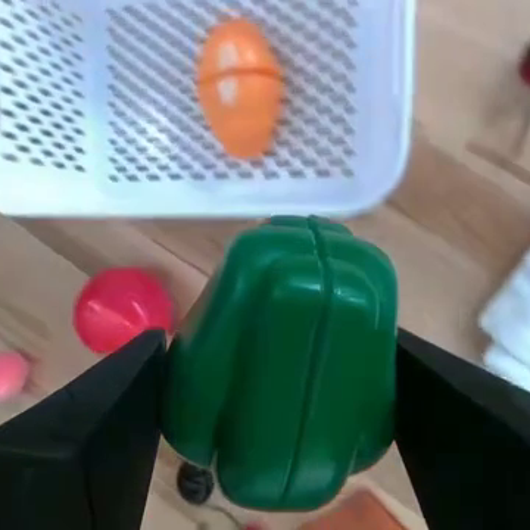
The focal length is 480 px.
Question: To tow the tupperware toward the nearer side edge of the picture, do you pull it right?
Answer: no

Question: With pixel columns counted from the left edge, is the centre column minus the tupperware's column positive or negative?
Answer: positive

